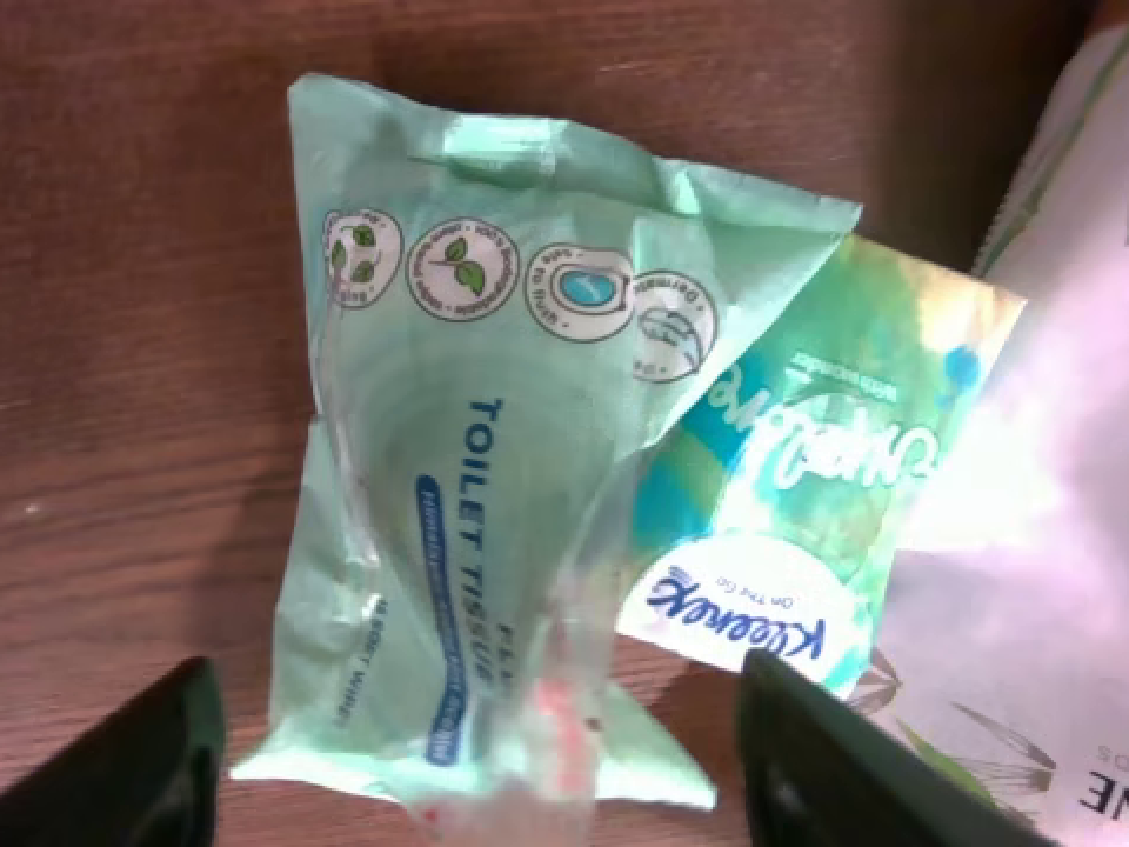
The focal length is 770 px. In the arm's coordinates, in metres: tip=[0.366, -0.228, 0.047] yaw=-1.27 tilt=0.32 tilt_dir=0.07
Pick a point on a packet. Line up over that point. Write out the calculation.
Packet: at (793, 467)
Where the gripper would land: (475, 675)
Offset right in the image ≈ 0.049 m
Offset up in the image ≈ 0.026 m
Image right, in the arm's axes = (cos(yaw), sin(yaw)) = (cos(-1.27), sin(-1.27)) = (0.296, -0.955)
Image up, in the arm's axes = (-sin(yaw), cos(yaw)) = (0.955, 0.296)
Move = offset right * image right + offset up * image up = 0.049 * (0.296, -0.955) + 0.026 * (0.955, 0.296) = (0.039, -0.039) m
Target = tip + move = (0.366, -0.228) + (0.039, -0.039) = (0.405, -0.267) m
Length of the move = sqrt(0.039^2 + (-0.039)^2) = 0.055 m
Lined up already (within 0.02 m)? 0.055 >= 0.02, so no
